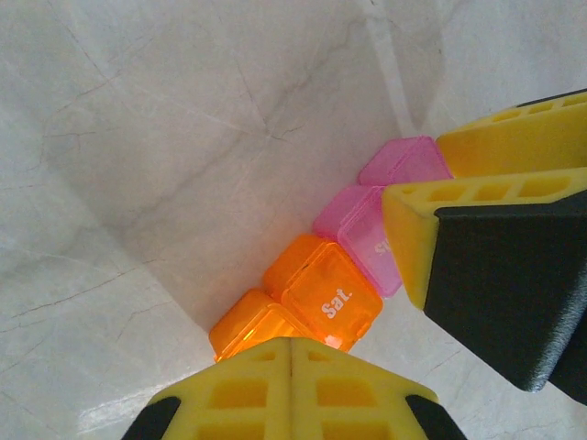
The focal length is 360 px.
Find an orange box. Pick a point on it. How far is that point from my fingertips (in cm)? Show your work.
Where the fingertips would meet: pixel (291, 357), depth ≈ 9.3 cm
Orange box: pixel (315, 280), depth ≈ 12.3 cm
Ahead = object depth - fingertip depth = 12.3 - 9.3 = 3.0 cm
Right of the fingertips ≈ 0.8 cm
Down from the fingertips ≈ -1.5 cm
Straight-line distance = √(ahead² + right² + down²) = √(3.0² + 0.8² + (-1.5)²) = 3.4 cm
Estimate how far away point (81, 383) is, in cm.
11.5
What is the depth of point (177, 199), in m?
0.12
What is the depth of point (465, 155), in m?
0.16
